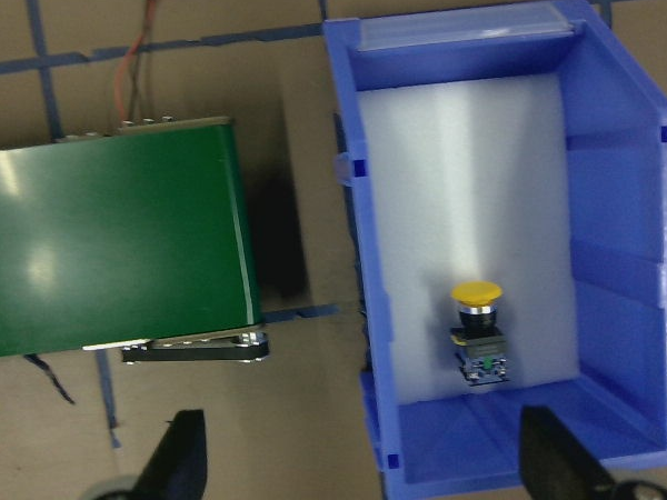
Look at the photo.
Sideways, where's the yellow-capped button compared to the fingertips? right: 105 mm
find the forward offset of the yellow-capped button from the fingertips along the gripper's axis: 246 mm
